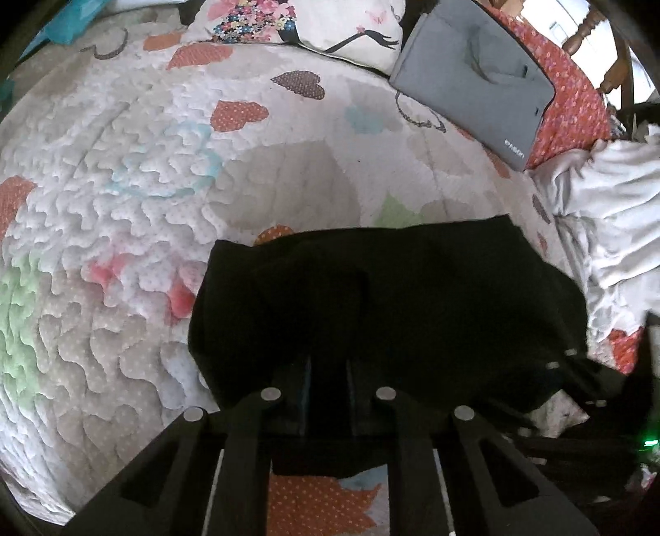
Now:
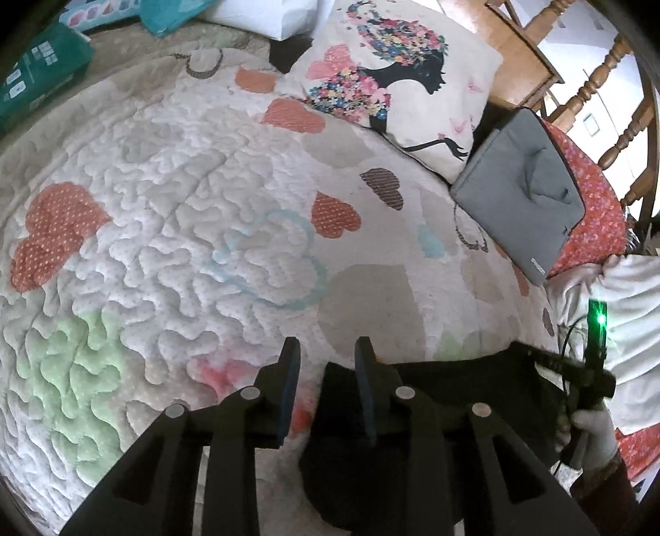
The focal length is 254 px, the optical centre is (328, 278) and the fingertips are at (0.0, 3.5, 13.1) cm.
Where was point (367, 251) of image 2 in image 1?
[276, 134]
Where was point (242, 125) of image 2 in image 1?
[147, 76]
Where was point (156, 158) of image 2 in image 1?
[71, 128]
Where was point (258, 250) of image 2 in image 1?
[152, 160]
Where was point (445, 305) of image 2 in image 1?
[386, 174]
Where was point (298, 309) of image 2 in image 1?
[185, 195]
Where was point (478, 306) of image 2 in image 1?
[436, 175]
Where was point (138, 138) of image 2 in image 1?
[57, 122]
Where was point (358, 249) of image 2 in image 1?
[263, 134]
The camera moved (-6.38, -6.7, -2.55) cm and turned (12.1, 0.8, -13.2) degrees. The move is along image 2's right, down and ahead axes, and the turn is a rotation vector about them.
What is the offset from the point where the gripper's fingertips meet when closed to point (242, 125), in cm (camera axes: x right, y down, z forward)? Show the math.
In image 1: (147, 76)
Lens distortion: too large to triangulate
Estimated depth: about 24.1 cm
Right of the camera: about -9.9 cm
Down from the camera: about -17.6 cm
Offset = (right, down, depth) - fingertips = (-9.9, -17.6, 24.1) - (0.0, 3.5, 13.1) = (-9.9, -21.1, 11.0) cm
If I closed now, would that point be between the fingertips? no
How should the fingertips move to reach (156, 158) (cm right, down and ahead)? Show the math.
In image 1: (71, 128)
Lens distortion: too large to triangulate
Estimated depth: about 16.5 cm
Right of the camera: about -14.9 cm
Down from the camera: about -10.4 cm
Offset = (right, down, depth) - fingertips = (-14.9, -10.4, 16.5) - (0.0, 3.5, 13.1) = (-14.9, -13.9, 3.4) cm
If I closed now, would that point be between the fingertips? no
